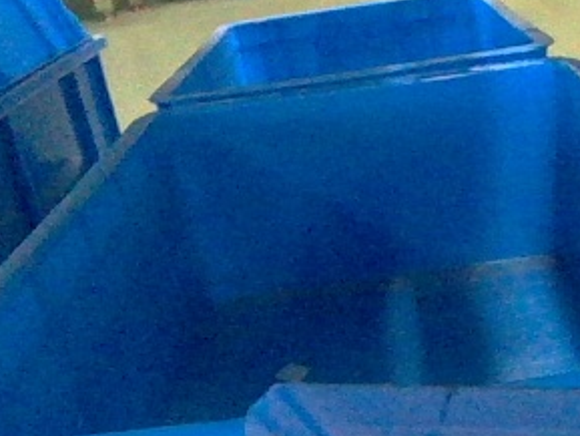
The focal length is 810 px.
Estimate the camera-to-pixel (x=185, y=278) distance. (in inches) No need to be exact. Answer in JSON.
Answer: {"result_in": 24}
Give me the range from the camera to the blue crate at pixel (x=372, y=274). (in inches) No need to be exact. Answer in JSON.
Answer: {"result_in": 26}
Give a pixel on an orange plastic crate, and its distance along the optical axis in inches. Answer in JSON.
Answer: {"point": null, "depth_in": null}
